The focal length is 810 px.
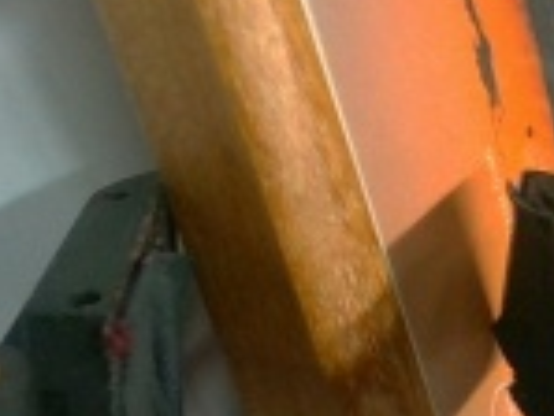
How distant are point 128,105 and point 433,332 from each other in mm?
65

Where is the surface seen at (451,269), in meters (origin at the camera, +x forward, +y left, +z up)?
(0.099, -0.021, -0.008)

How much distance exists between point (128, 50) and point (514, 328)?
0.183 ft

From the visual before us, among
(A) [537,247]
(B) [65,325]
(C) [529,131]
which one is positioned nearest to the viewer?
(B) [65,325]

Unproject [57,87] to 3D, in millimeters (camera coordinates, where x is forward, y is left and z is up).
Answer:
(127, 35, 19)

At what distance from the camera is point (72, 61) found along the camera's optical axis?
0.130 meters

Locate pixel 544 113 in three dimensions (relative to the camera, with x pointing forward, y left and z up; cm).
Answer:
(11.7, -3.9, 1.4)

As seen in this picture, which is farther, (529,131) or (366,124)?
(529,131)

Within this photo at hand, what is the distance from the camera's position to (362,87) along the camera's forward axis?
9.2cm

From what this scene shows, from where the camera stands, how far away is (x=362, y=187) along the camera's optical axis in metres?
0.083

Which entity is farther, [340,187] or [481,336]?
[481,336]

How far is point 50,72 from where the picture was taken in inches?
5.02

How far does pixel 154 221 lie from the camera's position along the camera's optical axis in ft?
0.283

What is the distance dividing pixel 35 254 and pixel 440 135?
0.060m

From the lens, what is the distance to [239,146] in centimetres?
7.8

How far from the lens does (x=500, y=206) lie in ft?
0.347

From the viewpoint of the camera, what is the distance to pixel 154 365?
3.16 inches

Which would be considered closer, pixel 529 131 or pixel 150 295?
pixel 150 295

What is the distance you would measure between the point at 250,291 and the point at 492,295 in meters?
0.036

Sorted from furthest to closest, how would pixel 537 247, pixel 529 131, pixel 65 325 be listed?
1. pixel 529 131
2. pixel 537 247
3. pixel 65 325

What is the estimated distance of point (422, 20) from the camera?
0.099 meters

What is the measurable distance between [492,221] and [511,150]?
11 mm
